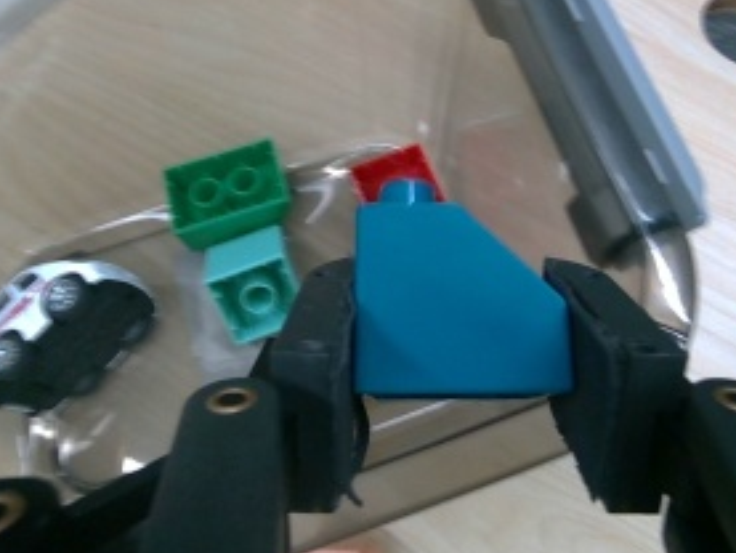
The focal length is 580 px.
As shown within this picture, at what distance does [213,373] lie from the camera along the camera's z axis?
0.806 feet

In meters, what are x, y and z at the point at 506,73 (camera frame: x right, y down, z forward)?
(0.038, -0.056, 0.154)

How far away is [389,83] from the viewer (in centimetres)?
28.0

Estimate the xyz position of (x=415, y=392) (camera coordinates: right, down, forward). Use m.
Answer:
(0.007, 0.017, 0.085)

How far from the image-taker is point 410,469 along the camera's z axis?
0.228m

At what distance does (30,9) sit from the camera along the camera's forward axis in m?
0.305

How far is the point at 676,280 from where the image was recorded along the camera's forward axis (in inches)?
4.36

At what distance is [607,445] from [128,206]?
0.819 ft

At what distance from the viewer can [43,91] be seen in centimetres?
29.4

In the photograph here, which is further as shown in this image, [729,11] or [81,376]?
[729,11]

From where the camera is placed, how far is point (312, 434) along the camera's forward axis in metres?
0.075

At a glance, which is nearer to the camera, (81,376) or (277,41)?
(81,376)

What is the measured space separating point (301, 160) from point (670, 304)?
0.197 meters

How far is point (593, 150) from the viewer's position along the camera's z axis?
123 millimetres

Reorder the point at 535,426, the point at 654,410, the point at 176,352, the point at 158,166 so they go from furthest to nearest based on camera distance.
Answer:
the point at 158,166, the point at 176,352, the point at 535,426, the point at 654,410

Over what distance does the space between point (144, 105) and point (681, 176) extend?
0.246m

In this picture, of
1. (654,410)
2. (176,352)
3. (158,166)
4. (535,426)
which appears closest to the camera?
(654,410)

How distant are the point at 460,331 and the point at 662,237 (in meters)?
0.054

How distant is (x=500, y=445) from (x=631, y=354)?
6.68 inches

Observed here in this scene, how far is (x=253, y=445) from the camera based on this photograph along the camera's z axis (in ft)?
0.205

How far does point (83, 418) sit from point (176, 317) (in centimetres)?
5.4

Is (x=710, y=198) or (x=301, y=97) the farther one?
(x=301, y=97)

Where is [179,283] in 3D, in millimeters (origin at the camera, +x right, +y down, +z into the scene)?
(-82, 3, 258)
